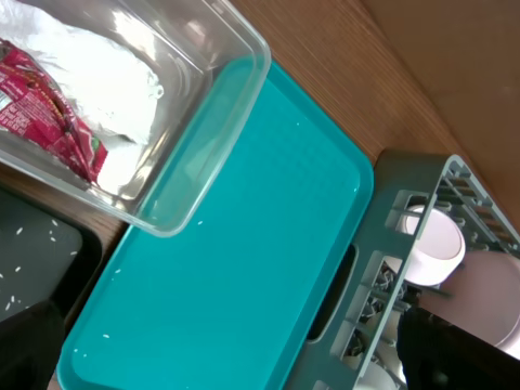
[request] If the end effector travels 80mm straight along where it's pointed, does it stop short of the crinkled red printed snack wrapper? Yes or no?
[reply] yes
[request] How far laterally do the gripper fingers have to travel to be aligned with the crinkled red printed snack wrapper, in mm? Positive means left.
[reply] +154
